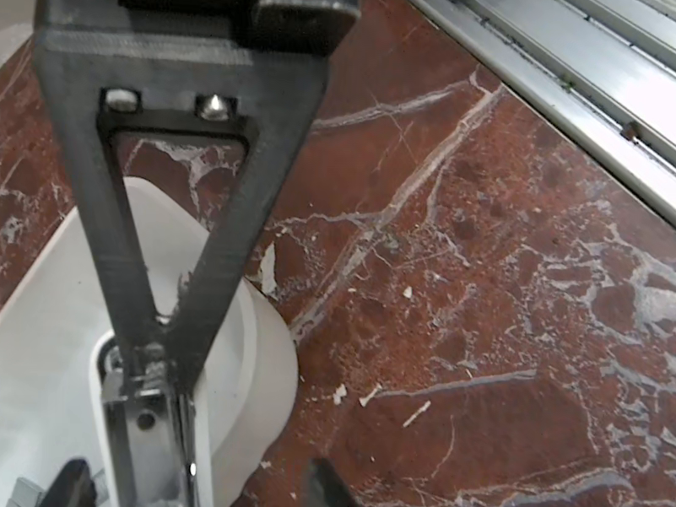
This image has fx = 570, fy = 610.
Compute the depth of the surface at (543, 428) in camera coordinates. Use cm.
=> The depth is 25.6 cm.
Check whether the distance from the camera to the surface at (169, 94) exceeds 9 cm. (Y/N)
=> Y
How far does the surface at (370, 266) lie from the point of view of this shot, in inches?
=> I'd say 11.9 in.
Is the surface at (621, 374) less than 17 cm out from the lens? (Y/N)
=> N
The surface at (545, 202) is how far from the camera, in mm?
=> About 281 mm from the camera.
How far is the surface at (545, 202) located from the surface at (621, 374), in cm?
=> Straight line: 7.0 cm.
